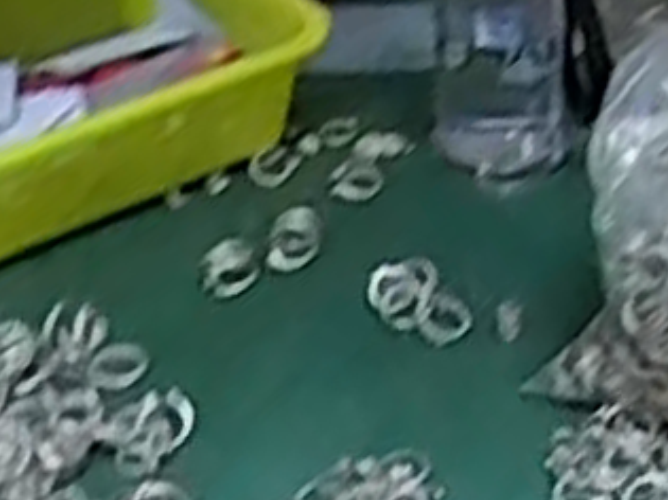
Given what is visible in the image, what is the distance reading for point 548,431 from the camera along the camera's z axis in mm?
627

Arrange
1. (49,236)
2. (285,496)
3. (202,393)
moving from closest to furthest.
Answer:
(285,496)
(202,393)
(49,236)

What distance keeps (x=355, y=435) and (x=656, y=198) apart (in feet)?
0.50

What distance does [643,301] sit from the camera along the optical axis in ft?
1.94

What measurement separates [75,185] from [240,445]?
181mm

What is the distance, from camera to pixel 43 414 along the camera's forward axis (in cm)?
64.8

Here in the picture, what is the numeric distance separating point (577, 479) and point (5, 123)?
1.135 ft

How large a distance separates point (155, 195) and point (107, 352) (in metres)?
0.13

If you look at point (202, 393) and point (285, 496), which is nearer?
point (285, 496)

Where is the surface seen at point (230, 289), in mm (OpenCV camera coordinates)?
(-47, 18, 718)

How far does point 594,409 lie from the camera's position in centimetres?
63.0

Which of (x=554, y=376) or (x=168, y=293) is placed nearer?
(x=554, y=376)

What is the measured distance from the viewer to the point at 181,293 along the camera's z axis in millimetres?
716

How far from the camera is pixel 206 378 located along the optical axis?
2.198ft

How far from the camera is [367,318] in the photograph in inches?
27.36

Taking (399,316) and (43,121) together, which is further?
(43,121)

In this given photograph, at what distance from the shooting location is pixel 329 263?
72.6cm

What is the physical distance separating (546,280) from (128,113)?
222 millimetres

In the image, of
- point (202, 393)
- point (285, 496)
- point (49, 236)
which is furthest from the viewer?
point (49, 236)

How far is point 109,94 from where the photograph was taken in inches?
31.52

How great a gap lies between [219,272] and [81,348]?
0.07 m

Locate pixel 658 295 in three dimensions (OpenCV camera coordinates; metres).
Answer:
(0.120, 0.017, 0.584)

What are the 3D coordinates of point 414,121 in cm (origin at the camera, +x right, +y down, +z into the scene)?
(4.2, -6.6, 81.4)
